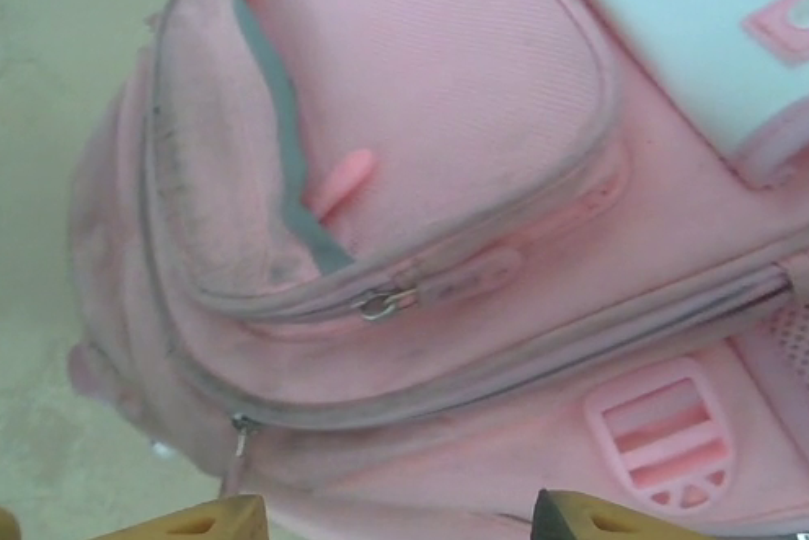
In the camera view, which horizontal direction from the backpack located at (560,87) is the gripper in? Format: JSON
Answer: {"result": "left"}
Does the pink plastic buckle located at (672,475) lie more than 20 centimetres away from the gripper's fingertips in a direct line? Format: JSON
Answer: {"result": false}
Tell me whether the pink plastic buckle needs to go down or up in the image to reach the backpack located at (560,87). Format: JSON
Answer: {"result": "up"}
